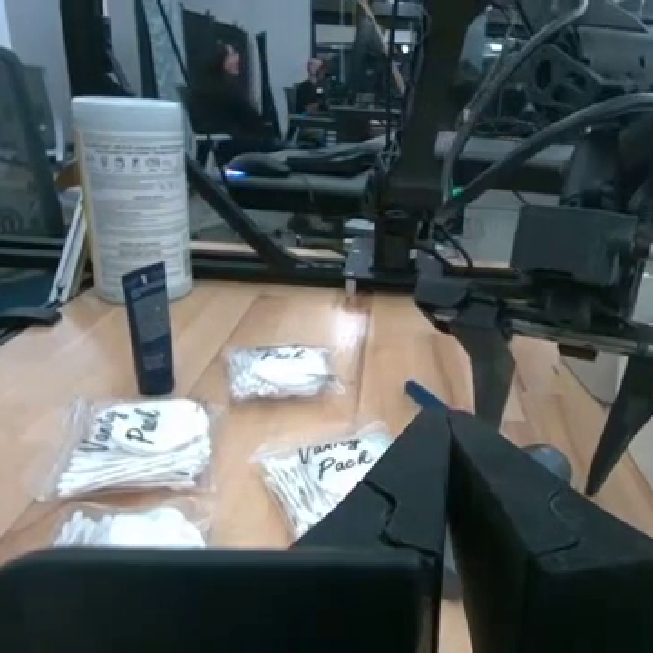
The distance from the fingertips to the white packet at (312,472) is 10.3 in.
Along the gripper's pointing direction, the dark shave-butter tube at (146,298) lies ahead of the fingertips by 12.8 in.
I need to move sideways to line up with the dark shave-butter tube at (146,298), and the move is 7.9 in left.
